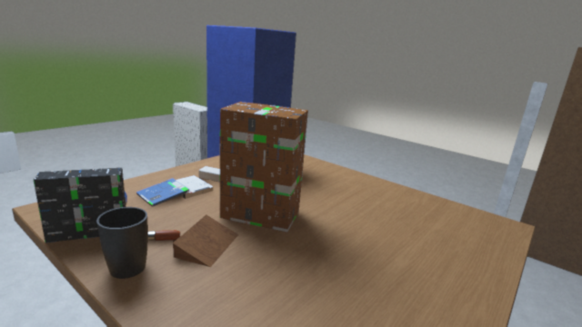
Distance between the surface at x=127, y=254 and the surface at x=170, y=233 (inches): 4.5
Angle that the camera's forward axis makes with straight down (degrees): 70
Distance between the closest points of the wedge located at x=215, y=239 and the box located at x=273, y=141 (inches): 1.6
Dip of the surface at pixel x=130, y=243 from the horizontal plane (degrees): 87
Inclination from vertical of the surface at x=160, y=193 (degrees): 82
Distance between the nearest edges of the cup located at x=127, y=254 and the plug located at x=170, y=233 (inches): 1.7
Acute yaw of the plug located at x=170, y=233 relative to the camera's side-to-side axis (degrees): 12
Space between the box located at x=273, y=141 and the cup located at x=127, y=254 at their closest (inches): 6.7
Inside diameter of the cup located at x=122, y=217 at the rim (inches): 2.5
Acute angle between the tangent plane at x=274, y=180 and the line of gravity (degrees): 0
